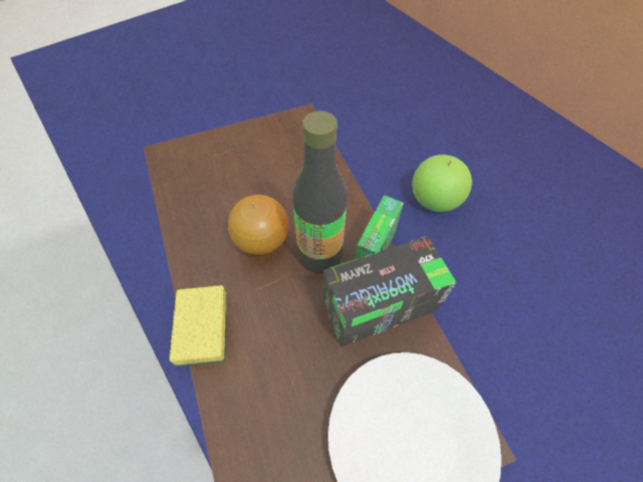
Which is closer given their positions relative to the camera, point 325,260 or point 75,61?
point 325,260

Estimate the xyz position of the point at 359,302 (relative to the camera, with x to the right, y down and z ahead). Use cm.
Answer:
(4.0, 6.5, 41.0)

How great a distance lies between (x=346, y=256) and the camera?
0.54m

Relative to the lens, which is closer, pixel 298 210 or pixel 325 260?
pixel 298 210

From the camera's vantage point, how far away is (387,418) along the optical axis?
1.391 ft

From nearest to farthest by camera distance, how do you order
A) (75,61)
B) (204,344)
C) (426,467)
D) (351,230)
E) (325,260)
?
1. (426,467)
2. (204,344)
3. (325,260)
4. (351,230)
5. (75,61)

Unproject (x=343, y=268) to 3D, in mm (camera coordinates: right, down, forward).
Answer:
(24, 31, 431)

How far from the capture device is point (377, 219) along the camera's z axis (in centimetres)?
47.9

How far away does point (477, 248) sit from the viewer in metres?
0.54

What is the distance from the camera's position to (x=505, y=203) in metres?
0.59

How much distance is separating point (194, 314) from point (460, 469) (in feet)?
1.09

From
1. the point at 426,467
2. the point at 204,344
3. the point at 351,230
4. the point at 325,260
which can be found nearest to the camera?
the point at 426,467

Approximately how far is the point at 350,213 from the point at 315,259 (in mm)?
117

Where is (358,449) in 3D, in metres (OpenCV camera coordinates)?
(0.038, 0.217, 0.405)

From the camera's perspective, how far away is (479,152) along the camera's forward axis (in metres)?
0.64

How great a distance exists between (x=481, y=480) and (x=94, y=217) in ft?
1.93

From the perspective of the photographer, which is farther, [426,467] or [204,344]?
[204,344]

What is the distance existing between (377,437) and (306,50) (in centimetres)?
70.9

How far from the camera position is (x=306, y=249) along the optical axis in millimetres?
477

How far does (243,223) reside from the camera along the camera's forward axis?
0.48 meters

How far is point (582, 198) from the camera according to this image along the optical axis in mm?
591

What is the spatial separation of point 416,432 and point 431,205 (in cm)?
28.8

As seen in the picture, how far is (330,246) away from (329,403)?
6.99 inches
